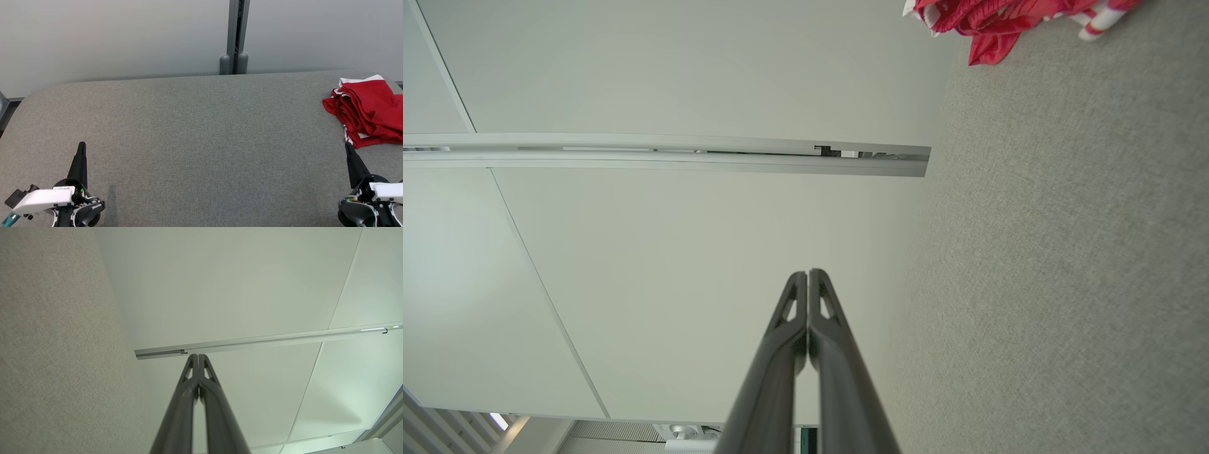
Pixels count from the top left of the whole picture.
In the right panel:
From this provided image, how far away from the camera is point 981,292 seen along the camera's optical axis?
0.238 m

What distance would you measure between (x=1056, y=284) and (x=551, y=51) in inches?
34.56

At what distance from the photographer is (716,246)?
794 mm

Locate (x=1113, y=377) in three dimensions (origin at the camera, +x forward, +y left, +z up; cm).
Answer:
(13.5, -14.1, -5.7)

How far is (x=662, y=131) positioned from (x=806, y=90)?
0.324 m

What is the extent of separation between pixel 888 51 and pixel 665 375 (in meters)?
1.092

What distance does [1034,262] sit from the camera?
186mm

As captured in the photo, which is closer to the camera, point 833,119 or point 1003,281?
point 1003,281

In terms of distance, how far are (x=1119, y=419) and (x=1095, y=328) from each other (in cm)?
4.0

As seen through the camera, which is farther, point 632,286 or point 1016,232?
point 632,286

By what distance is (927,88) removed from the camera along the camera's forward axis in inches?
23.86

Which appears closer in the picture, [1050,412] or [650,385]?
[1050,412]

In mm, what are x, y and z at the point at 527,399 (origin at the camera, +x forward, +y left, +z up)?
(1100, 1013, -540)

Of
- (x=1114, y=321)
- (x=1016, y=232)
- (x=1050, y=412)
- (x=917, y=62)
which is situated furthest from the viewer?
(x=917, y=62)

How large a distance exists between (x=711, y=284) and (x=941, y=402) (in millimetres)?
674

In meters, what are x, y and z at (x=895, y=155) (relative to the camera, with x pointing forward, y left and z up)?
(0.673, -0.197, 0.210)

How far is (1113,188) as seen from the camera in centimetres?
13.8

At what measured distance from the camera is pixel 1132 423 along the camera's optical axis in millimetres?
126

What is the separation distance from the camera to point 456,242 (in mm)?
796

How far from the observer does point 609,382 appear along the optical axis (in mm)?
1052

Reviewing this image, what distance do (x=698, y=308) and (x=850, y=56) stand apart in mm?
725

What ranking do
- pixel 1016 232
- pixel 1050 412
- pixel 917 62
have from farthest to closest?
pixel 917 62
pixel 1016 232
pixel 1050 412

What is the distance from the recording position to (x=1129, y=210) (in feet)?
0.427
